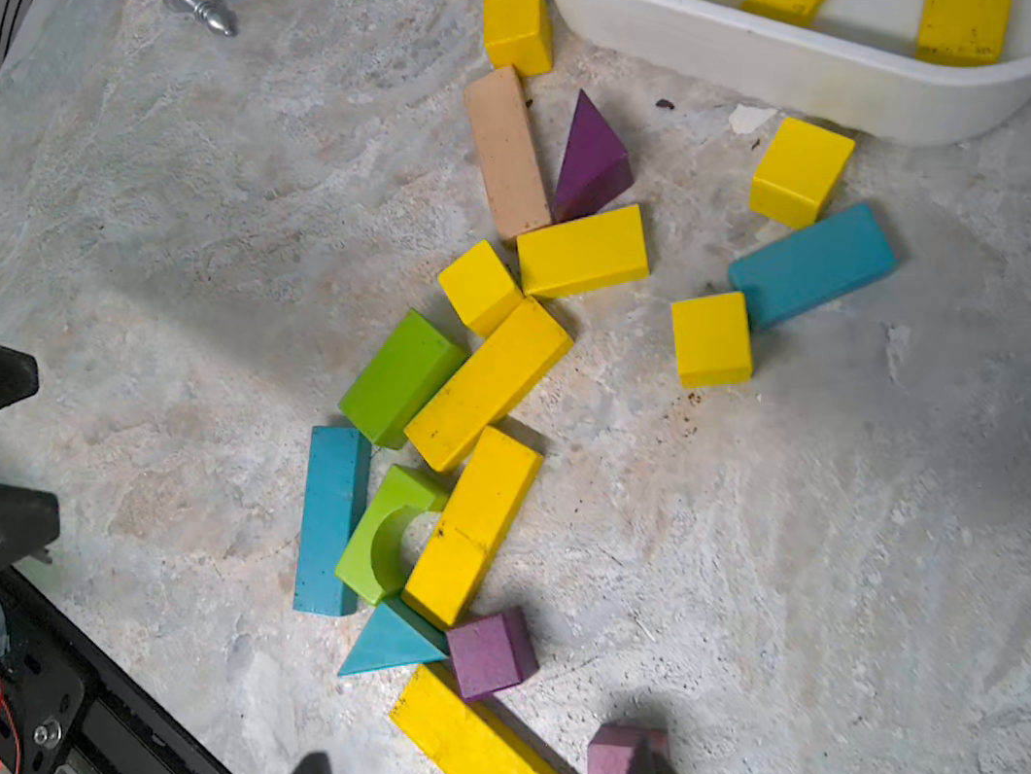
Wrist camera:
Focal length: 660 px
I'm curious how wide the maroon cube at 491,650 is. Report lengths in cm. Just the number. 3.6
